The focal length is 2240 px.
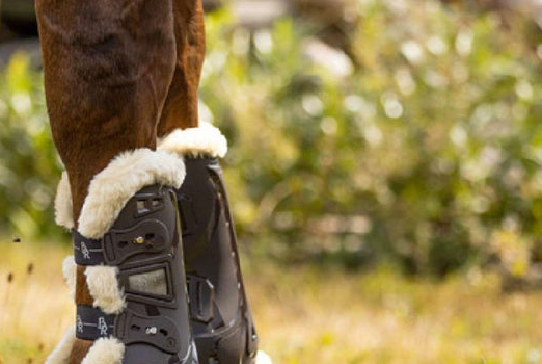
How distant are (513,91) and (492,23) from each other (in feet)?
0.99

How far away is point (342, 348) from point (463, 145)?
86.2 inches

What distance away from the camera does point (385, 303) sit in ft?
27.4

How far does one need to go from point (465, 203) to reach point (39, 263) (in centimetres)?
176

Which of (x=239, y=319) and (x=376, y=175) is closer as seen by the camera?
(x=239, y=319)

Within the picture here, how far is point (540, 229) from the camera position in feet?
30.0

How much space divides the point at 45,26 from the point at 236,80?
595cm

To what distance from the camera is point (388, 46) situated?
371 inches

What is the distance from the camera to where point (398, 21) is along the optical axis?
31.9 ft

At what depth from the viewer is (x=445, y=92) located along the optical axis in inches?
358

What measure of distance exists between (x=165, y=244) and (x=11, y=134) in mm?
6854

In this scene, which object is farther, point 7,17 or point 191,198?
point 7,17

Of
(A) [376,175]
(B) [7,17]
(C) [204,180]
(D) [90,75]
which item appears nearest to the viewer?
(D) [90,75]

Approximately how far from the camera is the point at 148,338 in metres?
3.66

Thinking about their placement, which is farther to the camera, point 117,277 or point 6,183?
point 6,183

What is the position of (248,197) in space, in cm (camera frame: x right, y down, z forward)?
(-10, 7, 974)

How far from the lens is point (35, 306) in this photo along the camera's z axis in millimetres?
7669

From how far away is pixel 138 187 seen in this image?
142 inches

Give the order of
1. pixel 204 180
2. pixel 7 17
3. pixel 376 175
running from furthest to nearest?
pixel 7 17 → pixel 376 175 → pixel 204 180

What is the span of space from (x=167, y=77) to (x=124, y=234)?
0.30 m

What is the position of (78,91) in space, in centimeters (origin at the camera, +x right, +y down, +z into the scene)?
(-31, -15, 362)

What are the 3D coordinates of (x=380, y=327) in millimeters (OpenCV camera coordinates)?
(374, 495, 7643)

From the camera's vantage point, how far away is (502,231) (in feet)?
29.7
